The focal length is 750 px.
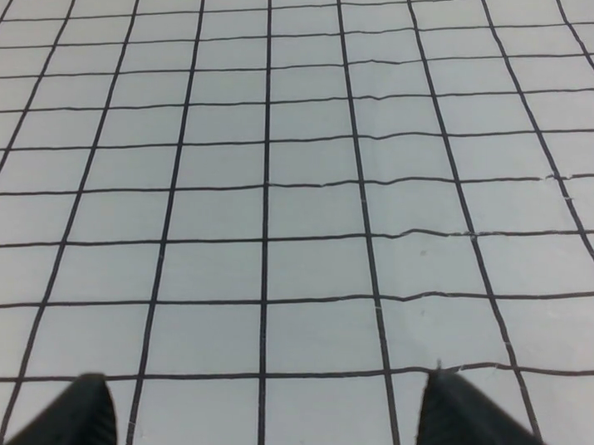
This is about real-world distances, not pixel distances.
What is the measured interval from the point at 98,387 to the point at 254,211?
242 millimetres

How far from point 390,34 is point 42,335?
293 millimetres

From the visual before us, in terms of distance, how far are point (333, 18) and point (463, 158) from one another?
16.2cm

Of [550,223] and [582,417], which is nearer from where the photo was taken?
[582,417]

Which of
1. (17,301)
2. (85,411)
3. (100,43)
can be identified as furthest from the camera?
(100,43)

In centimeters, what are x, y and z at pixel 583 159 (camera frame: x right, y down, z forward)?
(13.8, -3.0, 37.6)

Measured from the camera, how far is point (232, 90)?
0.427m

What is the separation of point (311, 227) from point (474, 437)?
0.246 m

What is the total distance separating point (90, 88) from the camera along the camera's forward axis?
0.428 meters

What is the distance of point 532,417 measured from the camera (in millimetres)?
263

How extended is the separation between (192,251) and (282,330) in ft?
0.198

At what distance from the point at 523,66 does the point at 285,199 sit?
0.181m

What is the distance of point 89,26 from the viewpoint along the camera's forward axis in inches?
19.05

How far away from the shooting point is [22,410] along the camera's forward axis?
0.260 metres

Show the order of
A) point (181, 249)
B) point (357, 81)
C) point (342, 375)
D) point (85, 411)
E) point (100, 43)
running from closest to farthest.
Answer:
point (85, 411) → point (342, 375) → point (181, 249) → point (357, 81) → point (100, 43)

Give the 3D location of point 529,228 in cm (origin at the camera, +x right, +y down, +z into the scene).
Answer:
(10.2, 0.3, 33.7)

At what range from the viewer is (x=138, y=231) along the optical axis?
0.335m

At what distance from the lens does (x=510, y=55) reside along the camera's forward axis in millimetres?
453

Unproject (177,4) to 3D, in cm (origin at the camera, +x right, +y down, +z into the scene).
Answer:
(-8.1, -14.8, 50.8)

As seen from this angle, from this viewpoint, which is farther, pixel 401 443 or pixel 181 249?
pixel 181 249

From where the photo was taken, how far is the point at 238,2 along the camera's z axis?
1.672 ft

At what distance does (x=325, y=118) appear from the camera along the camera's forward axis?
1.327ft

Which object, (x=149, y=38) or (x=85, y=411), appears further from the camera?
(x=149, y=38)
